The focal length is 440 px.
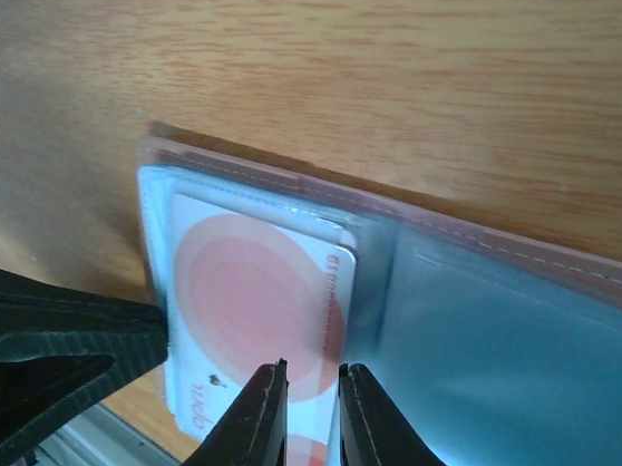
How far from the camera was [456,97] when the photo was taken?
0.268 feet

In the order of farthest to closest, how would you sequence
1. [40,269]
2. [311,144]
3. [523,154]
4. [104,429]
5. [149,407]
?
[104,429], [40,269], [149,407], [311,144], [523,154]

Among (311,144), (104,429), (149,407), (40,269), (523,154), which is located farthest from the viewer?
(104,429)

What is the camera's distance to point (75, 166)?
0.16 metres

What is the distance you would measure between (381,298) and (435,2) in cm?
6.0

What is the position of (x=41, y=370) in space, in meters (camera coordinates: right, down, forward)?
(-0.087, 0.044, 0.140)

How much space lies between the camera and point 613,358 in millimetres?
77

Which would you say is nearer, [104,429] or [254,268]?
[254,268]

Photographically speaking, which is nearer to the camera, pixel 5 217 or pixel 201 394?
pixel 201 394

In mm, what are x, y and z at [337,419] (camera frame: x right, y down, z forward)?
(7, 47, 110)

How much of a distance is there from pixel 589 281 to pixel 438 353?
32mm

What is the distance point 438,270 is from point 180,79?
0.278ft

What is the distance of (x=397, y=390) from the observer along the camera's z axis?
10.1 cm

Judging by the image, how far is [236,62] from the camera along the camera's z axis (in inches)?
4.22

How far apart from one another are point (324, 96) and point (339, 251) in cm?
3.4

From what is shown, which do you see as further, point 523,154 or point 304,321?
point 304,321

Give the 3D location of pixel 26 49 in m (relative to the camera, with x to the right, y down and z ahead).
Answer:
(-0.104, -0.067, 0.158)

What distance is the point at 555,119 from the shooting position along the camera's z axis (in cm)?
7.4

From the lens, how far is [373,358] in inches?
4.02

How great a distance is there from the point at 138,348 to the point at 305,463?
59mm

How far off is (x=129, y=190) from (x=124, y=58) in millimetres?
42

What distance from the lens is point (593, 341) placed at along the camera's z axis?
7.8 centimetres

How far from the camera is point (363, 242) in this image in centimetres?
9.3
